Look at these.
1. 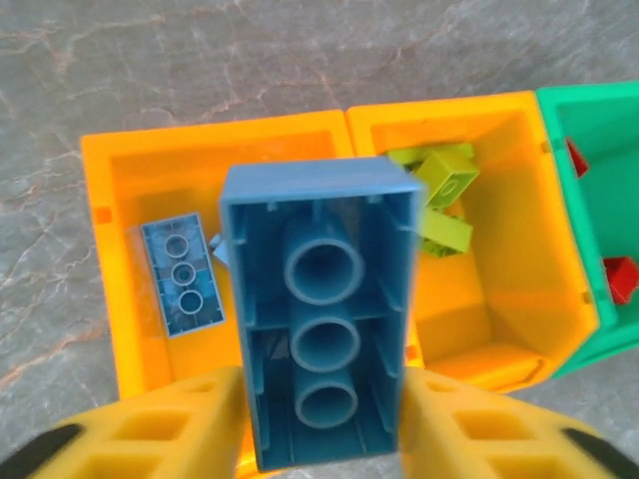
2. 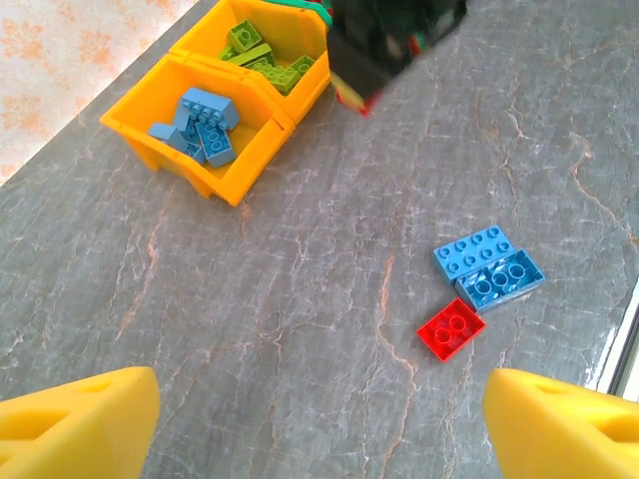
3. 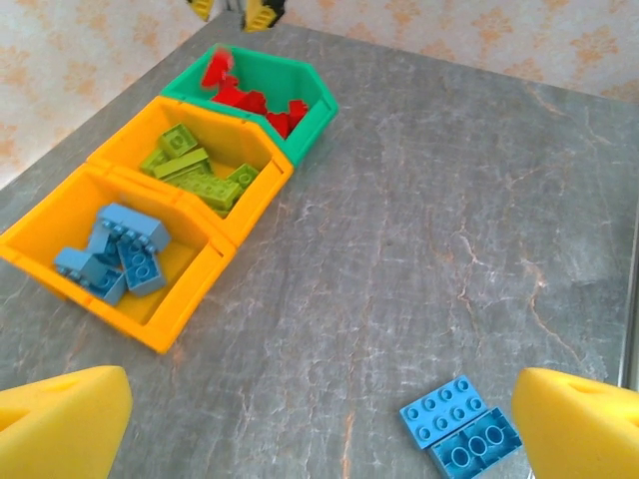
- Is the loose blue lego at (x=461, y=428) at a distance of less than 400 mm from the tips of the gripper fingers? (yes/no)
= Yes.
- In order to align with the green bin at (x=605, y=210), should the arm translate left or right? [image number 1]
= right
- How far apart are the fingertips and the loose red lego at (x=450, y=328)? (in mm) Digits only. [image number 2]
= 256
